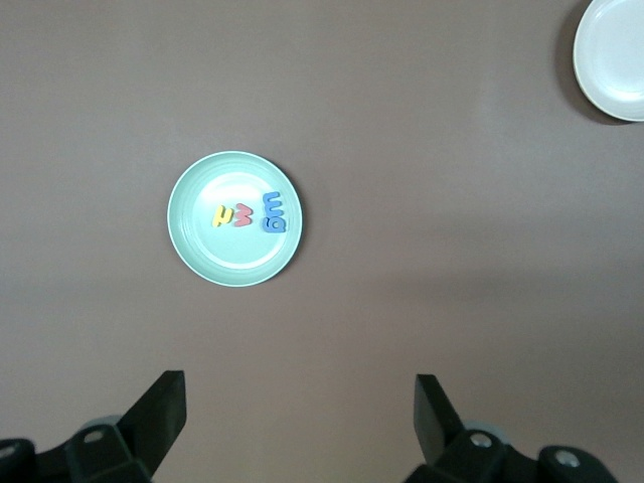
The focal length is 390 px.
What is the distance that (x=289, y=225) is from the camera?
586 mm

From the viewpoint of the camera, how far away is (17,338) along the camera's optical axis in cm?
63.7

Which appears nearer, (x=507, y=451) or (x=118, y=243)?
(x=507, y=451)

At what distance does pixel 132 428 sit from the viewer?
11.4 cm

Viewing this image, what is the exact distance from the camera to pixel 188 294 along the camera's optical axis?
2.025 ft

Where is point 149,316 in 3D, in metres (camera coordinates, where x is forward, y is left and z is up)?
(0.624, 0.283, -0.114)

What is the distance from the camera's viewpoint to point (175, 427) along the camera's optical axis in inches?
5.65

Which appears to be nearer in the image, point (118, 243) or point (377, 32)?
point (377, 32)

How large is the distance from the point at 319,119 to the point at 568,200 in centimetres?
39.1

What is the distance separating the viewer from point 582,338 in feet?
1.999

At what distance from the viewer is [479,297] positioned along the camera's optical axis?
1.983 feet

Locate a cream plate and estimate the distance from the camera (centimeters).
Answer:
(604, 60), 54.3 centimeters

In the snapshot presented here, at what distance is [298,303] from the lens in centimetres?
61.4

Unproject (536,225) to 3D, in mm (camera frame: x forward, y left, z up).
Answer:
(586, -320, 30)

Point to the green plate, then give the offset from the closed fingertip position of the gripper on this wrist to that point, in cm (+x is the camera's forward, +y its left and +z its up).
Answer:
(205, 252), offset (43.4, 17.3, 5.3)

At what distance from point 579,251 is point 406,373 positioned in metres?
0.326

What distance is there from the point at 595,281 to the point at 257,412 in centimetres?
57.5

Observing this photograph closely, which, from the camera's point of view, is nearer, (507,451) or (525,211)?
(507,451)
